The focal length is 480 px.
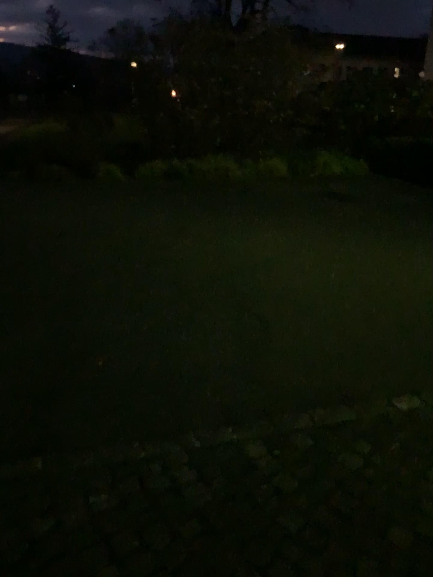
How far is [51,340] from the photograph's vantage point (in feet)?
9.41

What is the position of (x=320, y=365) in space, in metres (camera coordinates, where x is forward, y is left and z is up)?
(2.69, -0.58, -0.46)

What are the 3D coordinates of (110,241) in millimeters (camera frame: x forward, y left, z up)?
(4754, 1032, 403)

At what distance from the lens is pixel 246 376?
8.44 feet

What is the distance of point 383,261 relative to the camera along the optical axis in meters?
4.34

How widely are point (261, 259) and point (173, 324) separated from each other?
1.45 meters

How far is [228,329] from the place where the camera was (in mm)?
3066

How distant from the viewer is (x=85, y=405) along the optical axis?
230cm

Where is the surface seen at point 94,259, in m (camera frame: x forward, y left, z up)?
(4.24, 1.06, 0.20)

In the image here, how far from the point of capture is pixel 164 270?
400 centimetres

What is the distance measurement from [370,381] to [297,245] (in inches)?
90.6

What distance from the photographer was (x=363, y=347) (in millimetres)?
2875

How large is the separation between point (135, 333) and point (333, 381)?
1218 millimetres

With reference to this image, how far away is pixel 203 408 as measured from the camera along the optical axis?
2.32m

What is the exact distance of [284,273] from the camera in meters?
4.00

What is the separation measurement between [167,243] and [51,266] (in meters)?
1.14
